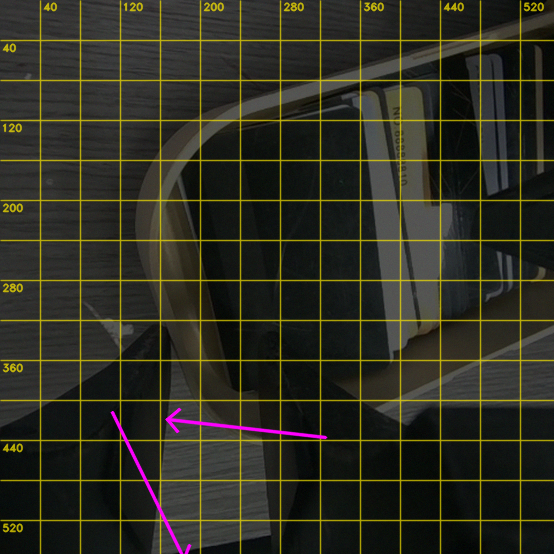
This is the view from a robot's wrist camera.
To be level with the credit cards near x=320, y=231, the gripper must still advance 25 mm.
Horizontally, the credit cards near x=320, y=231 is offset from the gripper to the right.
